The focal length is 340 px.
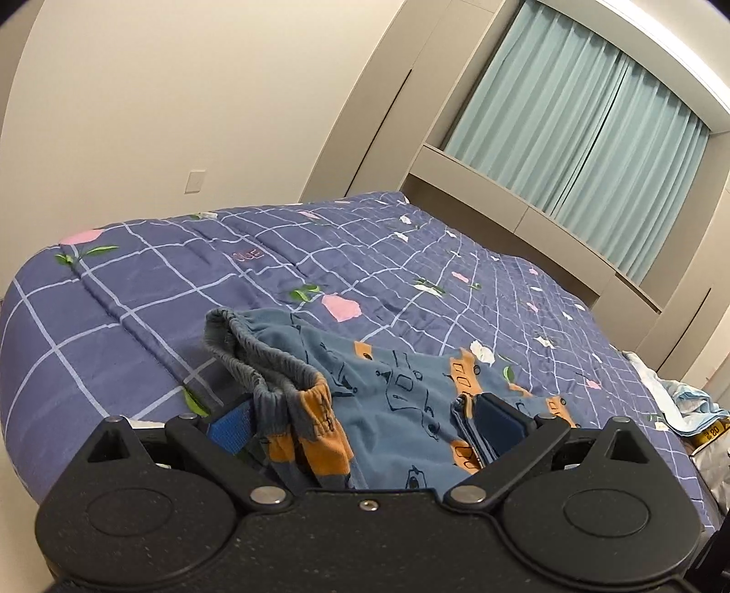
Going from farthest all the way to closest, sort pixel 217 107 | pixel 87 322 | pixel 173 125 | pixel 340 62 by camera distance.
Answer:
pixel 340 62
pixel 217 107
pixel 173 125
pixel 87 322

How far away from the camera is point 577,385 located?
18.93 inches

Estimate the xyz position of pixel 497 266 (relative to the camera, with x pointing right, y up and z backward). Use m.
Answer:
(0.458, 0.175, -1.162)

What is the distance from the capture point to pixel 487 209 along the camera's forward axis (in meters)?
1.772

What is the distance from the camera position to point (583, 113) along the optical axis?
1723mm

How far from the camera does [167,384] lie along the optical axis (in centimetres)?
16.5

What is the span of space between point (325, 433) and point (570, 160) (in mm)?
2498

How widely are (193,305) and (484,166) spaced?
230.9 centimetres

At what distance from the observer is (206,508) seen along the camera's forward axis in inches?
2.04

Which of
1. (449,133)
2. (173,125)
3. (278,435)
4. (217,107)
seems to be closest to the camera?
(278,435)

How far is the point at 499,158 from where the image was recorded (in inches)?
80.50

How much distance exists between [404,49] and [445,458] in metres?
2.157

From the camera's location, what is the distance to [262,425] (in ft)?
0.420

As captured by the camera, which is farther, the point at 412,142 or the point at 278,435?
the point at 412,142

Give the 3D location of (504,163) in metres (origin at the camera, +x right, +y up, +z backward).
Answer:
(0.917, 1.035, -2.047)

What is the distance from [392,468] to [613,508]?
0.468ft

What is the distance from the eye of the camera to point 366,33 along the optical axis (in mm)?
1429

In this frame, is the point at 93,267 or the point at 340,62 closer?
the point at 93,267

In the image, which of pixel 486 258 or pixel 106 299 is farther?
pixel 486 258

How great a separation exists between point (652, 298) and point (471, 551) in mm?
2553

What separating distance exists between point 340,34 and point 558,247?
1647mm

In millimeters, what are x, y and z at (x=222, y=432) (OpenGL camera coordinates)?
(-49, -39, -102)

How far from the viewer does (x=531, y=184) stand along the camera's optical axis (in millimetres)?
2028
